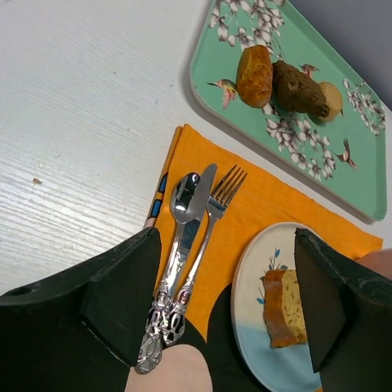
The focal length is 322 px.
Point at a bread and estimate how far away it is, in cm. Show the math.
Location: (283, 309)
Endpoints: (275, 270), (288, 345)
Span in pixels = √((288 − 275)² + (345 − 270)²) = 76 px
Physical span ≈ 8.4 cm
Distance = focal length × physical span ÷ span in pixels = 322 × 8.4 ÷ 76 = 35.6 cm
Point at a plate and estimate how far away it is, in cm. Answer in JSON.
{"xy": [246, 273], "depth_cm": 36.5}
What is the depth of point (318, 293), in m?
0.10
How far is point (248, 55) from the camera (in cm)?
44.9
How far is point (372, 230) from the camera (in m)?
0.59
